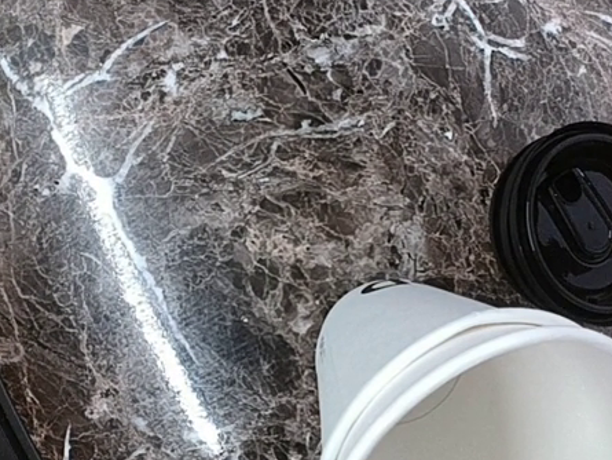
**Question:** Work out whether pixel 57,175 or pixel 589,311 is the more distant one.
**Answer:** Pixel 57,175.

**Question:** What depth does the camera see pixel 290,278 at?
**Answer:** 0.226 meters.

**Question:** camera to pixel 420,79 distance pls
**Answer:** 0.232 meters.

